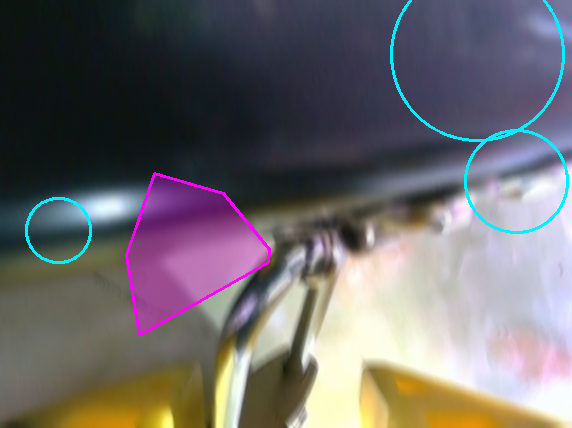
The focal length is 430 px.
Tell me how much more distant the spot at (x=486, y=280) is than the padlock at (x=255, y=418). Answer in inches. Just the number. 3.8
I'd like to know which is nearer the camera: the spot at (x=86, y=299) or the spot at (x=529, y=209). spot at (x=86, y=299)
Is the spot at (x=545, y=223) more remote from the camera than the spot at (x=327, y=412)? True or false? true
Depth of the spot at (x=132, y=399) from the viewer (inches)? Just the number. 2.8
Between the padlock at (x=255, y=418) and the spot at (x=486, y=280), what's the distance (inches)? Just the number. 5.2
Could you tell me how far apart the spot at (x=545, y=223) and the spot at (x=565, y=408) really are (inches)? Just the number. 3.5
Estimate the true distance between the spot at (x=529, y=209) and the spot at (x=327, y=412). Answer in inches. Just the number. 5.8
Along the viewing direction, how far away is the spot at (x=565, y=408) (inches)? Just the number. 8.0
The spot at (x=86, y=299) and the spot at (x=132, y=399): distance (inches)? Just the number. 1.0
